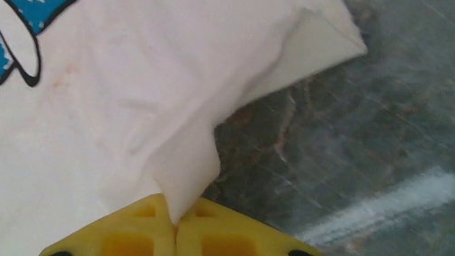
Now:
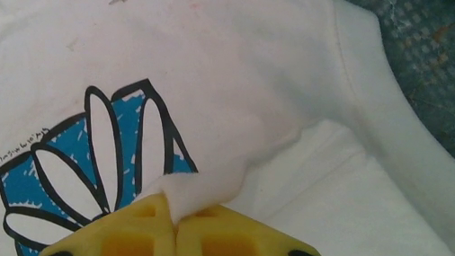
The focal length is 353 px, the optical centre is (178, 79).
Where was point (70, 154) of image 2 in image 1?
out of view
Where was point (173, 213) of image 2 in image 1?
on the gripper
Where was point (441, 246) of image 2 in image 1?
out of view
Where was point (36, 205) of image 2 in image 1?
out of view
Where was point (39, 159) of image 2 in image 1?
out of view
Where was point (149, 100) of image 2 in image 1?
out of view
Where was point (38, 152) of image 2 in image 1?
out of view
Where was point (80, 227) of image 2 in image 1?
out of view
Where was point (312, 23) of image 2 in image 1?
out of view
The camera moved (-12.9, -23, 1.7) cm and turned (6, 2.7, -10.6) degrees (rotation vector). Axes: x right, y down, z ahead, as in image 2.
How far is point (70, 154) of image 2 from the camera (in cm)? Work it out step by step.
Match in image 1: out of view, so can't triangulate
Depth by eye: about 30.2 cm
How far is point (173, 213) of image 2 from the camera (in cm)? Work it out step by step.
Match in image 1: it moves with the camera, so can't triangulate
Depth by eye: about 7.9 cm
